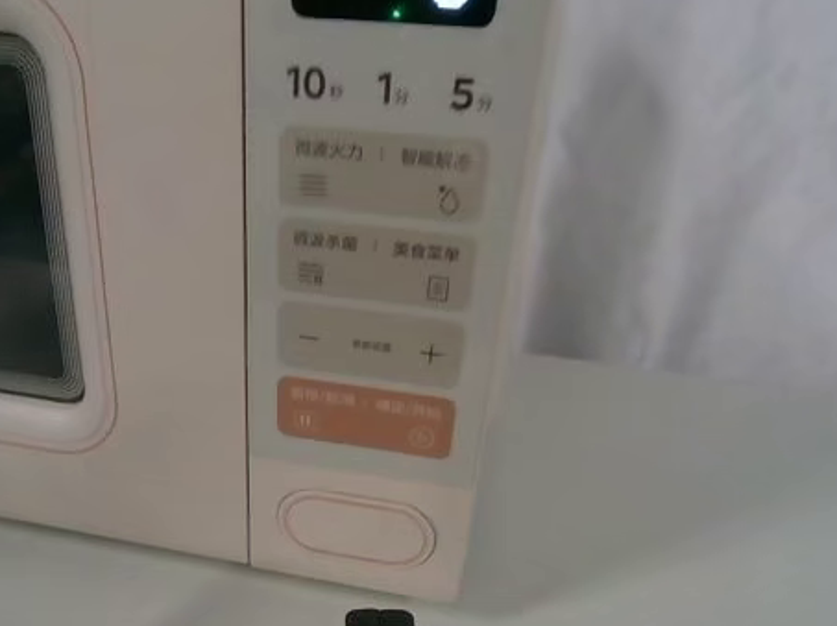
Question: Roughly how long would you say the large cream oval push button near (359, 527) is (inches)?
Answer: 2.2

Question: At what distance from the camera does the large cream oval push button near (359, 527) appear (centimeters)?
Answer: 26.3

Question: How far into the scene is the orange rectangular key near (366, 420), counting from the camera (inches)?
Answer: 9.5

